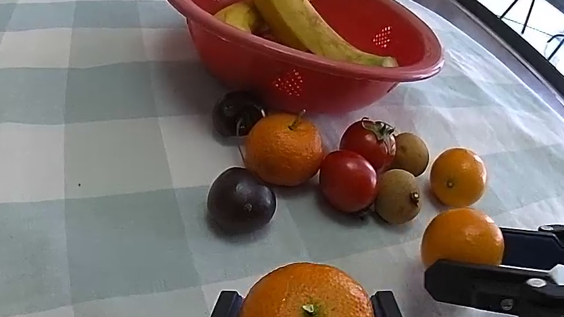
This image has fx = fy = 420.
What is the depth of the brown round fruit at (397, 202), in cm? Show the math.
Actual span ≈ 3.0 cm
Edges: (393, 223), (405, 170)
Span in pixels = √((405 − 393)² + (223 − 170)²) = 54 px
Distance from the camera = focal length × actual span ÷ span in pixels = 420 × 3.0 ÷ 54 = 23.3 cm
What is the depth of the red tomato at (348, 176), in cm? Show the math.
Actual span ≈ 3.2 cm
Edges: (348, 151), (348, 212)
Span in pixels = 212 − 151 = 61 px
Distance from the camera = focal length × actual span ÷ span in pixels = 420 × 3.2 ÷ 61 = 22.0 cm
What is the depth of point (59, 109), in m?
0.208
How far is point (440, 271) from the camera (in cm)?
17.4
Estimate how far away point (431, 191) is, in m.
0.262
